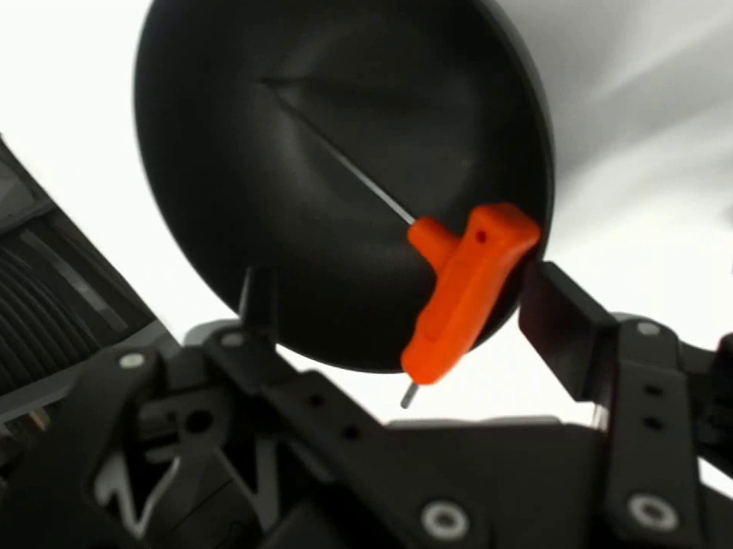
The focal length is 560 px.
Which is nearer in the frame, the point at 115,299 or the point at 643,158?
the point at 643,158

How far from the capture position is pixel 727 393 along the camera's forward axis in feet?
0.395

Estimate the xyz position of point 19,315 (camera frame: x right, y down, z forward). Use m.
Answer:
(-0.614, 0.072, 0.947)

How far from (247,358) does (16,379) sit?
37.63 inches

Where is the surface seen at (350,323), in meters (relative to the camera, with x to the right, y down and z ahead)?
(-0.009, 0.026, 0.296)

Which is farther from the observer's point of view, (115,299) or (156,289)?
(115,299)

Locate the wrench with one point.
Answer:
(463,300)

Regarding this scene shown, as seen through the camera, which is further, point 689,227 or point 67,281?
point 67,281

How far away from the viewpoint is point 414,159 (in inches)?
11.13

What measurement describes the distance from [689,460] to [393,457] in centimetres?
4.1

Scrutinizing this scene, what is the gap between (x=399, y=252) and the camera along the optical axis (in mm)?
304

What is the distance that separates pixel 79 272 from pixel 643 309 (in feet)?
3.464

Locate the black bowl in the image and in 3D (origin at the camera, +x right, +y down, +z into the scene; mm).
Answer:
(190, 176), at (-94, -52, 293)

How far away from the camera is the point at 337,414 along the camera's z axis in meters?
0.088

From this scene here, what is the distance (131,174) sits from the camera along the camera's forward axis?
39.9cm

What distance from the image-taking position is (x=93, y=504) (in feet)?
0.244

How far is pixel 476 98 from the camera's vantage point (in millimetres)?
249

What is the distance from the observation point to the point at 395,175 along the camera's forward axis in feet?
0.958

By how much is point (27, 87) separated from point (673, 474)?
0.496m
